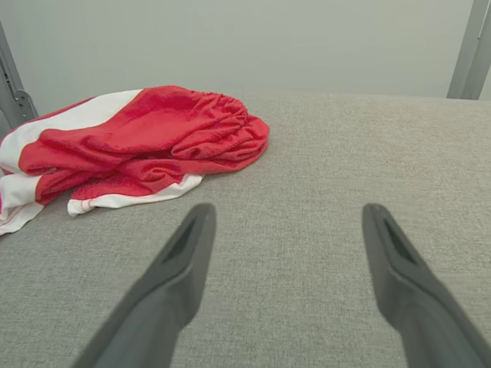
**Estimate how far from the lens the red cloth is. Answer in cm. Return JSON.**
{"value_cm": 30.1}

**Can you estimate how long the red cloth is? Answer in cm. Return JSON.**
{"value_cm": 22.5}

